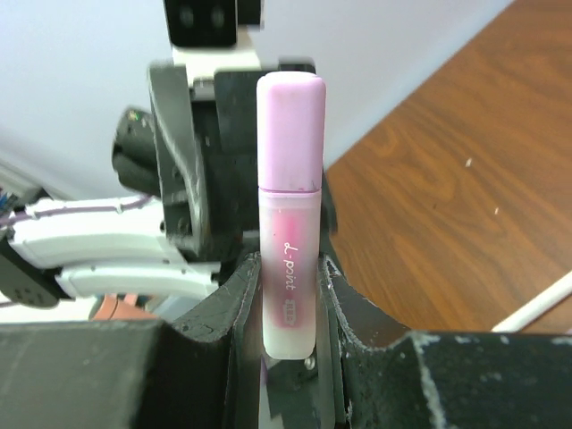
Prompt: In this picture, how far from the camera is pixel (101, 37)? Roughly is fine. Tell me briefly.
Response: 516 mm.

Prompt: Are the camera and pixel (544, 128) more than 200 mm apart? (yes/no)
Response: yes

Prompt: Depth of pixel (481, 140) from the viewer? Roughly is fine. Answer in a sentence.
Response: The camera is 447 mm from pixel (481, 140).

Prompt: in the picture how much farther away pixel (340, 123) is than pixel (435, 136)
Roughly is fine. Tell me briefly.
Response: Roughly 150 mm.

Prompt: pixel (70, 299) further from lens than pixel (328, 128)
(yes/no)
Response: no

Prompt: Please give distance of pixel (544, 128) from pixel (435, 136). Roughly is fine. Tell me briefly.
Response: Around 140 mm, point to point.

